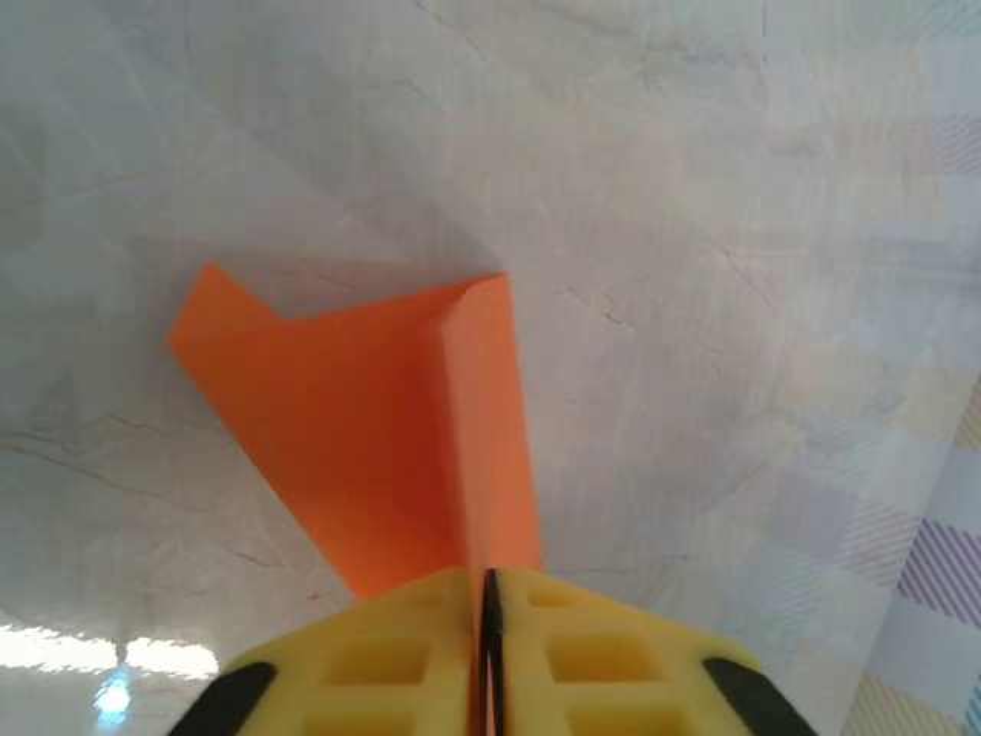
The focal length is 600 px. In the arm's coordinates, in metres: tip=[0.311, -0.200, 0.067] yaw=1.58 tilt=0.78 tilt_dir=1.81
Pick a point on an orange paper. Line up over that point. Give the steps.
Orange paper: at (376, 413)
Where the gripper would land: (326, 491)
Offset right in the image ~ 0.011 m
Offset up in the image ~ 0.015 m
Image right, in the arm's axes = (cos(yaw), sin(yaw)) = (cos(1.58), sin(1.58)) = (-0.009, 1.000)
Image up, in the arm's axes = (-sin(yaw), cos(yaw)) = (-1.000, -0.009)
Move = offset right * image right + offset up * image up = 0.011 * (-0.009, 1.000) + 0.015 * (-1.000, -0.009) = (-0.015, 0.011) m
New position = tip + move = (0.311, -0.200) + (-0.015, 0.011) = (0.296, -0.189) m
Length of the move = sqrt((-0.015)**2 + 0.011**2) = 0.019 m
Lined up already (within 0.02 m)? 0.019 < 0.02, so yes
